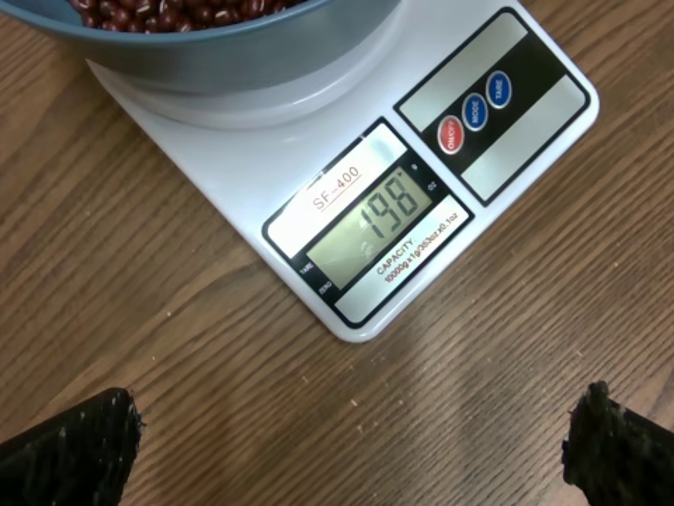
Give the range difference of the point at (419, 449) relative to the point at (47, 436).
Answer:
11.3 cm.
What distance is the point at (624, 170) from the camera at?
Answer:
19.7 cm.
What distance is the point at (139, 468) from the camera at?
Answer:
18.9 cm.
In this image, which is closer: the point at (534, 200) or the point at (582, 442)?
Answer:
The point at (582, 442).
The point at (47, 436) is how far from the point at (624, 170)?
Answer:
22.4 cm.
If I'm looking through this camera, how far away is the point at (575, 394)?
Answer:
18.5 cm.
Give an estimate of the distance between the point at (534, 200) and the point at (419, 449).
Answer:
11.7 cm.
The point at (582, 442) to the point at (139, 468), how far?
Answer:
17.1 cm.
